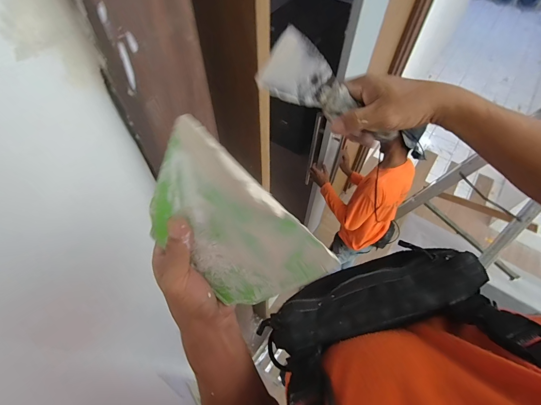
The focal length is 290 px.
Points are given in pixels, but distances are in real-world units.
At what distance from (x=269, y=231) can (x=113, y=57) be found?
225 mm

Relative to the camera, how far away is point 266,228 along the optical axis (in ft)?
0.798

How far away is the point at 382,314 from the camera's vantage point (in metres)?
0.307

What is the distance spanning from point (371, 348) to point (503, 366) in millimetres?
99

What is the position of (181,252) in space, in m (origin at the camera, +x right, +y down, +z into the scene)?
(-0.083, 0.046, 0.272)

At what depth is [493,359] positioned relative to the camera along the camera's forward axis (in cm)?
22.0

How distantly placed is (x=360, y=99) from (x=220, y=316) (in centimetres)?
28.7

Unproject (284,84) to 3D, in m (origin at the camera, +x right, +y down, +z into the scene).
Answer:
(0.016, -0.131, 0.323)

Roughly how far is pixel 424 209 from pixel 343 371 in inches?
104.15

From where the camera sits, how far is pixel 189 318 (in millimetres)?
286

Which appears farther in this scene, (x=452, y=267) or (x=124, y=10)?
(x=452, y=267)

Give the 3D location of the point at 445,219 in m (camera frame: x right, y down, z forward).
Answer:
(1.454, 0.139, 2.434)

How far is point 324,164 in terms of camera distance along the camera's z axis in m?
1.640

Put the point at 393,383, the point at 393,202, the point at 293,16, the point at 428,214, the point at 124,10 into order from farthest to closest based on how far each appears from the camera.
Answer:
1. the point at 428,214
2. the point at 293,16
3. the point at 393,202
4. the point at 124,10
5. the point at 393,383

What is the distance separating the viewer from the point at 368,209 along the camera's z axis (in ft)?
4.624

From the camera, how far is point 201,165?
9.59 inches

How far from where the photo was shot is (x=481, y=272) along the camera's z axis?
293 millimetres

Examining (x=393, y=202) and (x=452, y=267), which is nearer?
(x=452, y=267)

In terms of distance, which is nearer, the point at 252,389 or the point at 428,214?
the point at 252,389

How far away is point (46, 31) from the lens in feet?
0.813

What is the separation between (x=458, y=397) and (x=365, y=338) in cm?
10.3

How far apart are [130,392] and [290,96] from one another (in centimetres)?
45.6

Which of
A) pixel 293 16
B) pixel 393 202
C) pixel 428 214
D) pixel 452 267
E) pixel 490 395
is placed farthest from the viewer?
pixel 428 214
